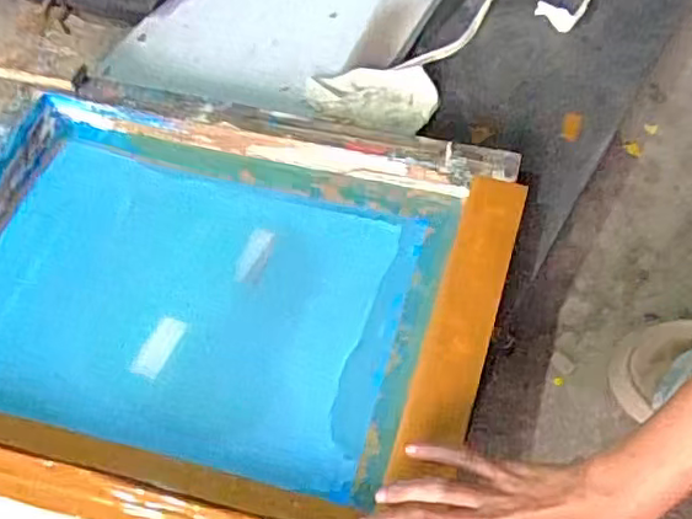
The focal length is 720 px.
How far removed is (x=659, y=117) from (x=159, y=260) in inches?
20.38

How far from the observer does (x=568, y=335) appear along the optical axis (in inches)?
24.02

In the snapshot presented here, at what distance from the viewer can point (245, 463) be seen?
524mm

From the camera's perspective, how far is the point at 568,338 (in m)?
0.607

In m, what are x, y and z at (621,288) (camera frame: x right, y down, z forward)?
(0.250, 0.026, 0.628)

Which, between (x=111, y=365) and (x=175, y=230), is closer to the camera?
(x=111, y=365)

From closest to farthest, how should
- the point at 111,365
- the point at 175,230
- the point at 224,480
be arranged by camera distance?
the point at 224,480, the point at 111,365, the point at 175,230

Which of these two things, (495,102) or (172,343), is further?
(495,102)

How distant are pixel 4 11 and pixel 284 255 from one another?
485mm

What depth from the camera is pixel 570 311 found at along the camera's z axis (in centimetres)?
62.3

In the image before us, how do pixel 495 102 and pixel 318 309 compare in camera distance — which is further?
pixel 495 102

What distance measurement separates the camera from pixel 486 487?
0.439 metres

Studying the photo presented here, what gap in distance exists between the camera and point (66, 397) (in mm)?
563

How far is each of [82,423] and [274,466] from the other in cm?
15.0

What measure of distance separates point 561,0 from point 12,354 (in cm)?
60.8

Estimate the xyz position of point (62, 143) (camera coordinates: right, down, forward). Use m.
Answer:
(-0.260, -0.107, 0.692)

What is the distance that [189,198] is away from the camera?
25.39 inches

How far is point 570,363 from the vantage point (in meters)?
0.595

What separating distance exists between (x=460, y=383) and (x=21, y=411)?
330mm

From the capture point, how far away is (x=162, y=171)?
26.12 inches

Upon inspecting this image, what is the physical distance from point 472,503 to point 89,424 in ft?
0.972

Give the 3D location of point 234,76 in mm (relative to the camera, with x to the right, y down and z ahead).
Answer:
(-105, -175, 703)

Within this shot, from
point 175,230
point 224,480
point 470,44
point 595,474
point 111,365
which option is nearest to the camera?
point 595,474
